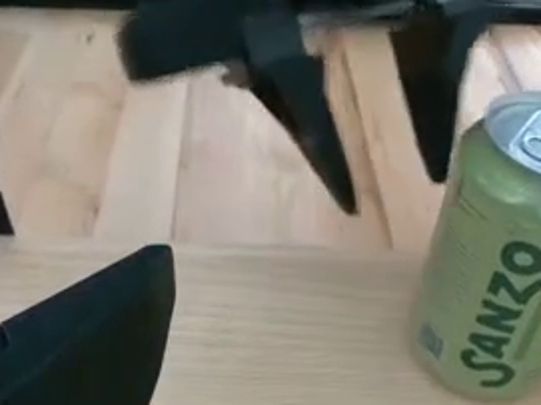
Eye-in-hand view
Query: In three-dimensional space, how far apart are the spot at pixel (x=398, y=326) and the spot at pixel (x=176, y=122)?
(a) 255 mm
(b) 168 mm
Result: (a) 255 mm
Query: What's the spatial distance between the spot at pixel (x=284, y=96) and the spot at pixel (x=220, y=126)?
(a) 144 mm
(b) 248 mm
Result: (b) 248 mm
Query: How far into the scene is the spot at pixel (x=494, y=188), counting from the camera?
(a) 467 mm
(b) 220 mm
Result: (b) 220 mm
